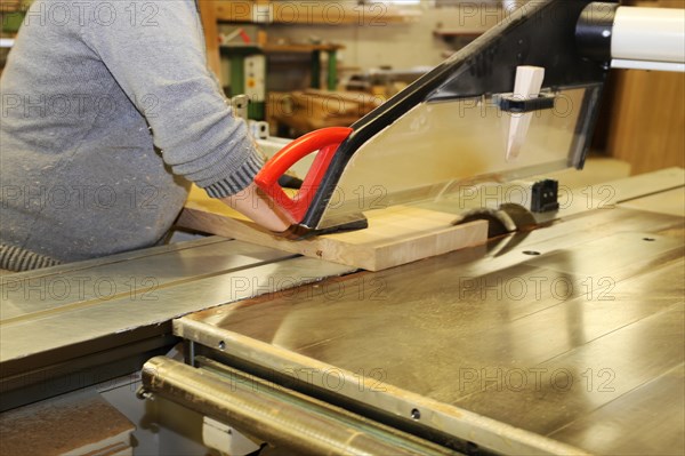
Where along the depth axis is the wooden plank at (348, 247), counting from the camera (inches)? ~74.4 in.
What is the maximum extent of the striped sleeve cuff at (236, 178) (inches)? ~3.4 in.
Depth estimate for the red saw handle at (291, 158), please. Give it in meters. ~1.727 m.
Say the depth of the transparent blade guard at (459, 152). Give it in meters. ~1.970 m.
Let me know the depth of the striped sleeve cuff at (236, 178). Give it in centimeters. ~177.6 cm.
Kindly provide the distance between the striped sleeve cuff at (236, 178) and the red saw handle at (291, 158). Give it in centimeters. ~9.4 cm.
